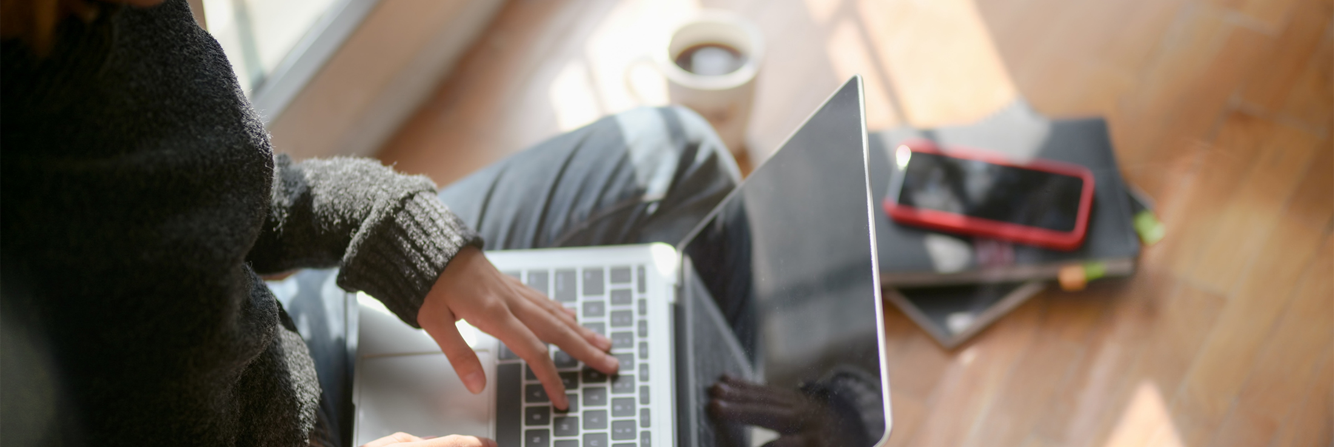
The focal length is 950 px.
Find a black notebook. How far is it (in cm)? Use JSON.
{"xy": [990, 264], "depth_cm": 68.4}
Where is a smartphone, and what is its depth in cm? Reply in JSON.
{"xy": [990, 194], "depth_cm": 70.7}
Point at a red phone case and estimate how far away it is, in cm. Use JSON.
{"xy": [998, 225], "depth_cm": 69.1}
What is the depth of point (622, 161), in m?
0.57
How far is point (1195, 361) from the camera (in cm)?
68.8
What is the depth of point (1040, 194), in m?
0.71
